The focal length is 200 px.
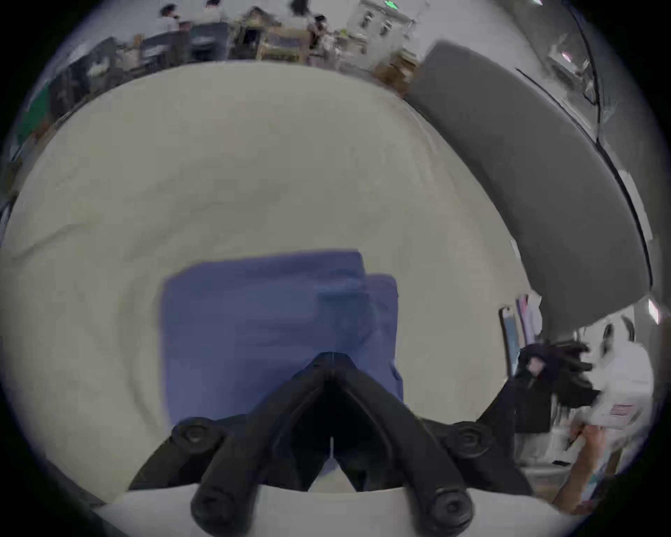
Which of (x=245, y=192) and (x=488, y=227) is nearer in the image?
(x=245, y=192)

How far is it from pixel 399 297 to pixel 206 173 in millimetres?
318

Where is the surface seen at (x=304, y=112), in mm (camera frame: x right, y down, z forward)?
(-73, -368, 367)

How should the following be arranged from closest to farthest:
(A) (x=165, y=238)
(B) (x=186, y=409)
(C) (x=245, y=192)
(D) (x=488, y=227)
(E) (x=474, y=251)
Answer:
1. (B) (x=186, y=409)
2. (A) (x=165, y=238)
3. (C) (x=245, y=192)
4. (E) (x=474, y=251)
5. (D) (x=488, y=227)

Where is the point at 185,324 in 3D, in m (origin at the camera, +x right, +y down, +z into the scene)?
(-0.150, 0.055, 0.157)

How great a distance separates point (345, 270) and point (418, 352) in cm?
14.4

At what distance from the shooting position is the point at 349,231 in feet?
0.87

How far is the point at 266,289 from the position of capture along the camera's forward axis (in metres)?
0.20

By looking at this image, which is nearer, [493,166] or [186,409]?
[186,409]

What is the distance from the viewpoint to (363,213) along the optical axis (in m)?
0.29

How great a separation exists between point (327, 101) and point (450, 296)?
0.58 metres

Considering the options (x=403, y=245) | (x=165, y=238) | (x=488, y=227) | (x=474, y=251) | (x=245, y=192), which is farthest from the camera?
(x=488, y=227)

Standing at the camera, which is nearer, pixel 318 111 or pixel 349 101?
pixel 318 111

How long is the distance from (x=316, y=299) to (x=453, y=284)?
247 mm

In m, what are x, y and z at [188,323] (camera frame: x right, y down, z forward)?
(-0.146, 0.054, 0.159)

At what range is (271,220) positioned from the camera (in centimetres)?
22.9

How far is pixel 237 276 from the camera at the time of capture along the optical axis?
0.19 metres

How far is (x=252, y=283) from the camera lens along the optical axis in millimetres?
193

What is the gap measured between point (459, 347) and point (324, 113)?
1.867ft

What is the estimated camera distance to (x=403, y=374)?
21.0 cm

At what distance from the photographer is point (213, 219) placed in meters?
0.20

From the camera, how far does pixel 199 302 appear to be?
169mm

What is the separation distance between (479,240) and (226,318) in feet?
1.80
